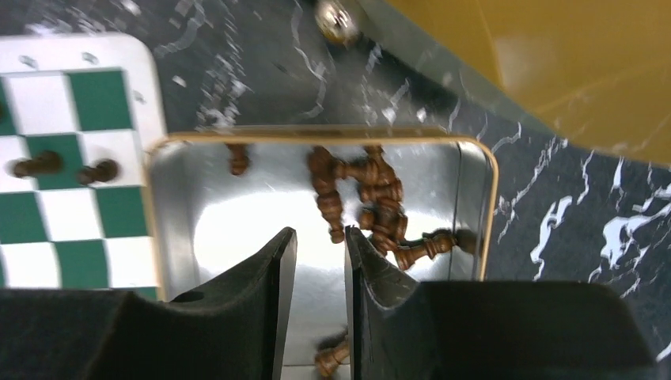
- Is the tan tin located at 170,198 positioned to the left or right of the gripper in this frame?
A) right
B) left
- B) left
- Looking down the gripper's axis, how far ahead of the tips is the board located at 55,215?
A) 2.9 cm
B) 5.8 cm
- B) 5.8 cm
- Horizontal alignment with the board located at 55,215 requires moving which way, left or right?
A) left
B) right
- A) left
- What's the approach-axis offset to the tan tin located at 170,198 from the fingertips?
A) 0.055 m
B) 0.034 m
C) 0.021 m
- A) 0.055 m
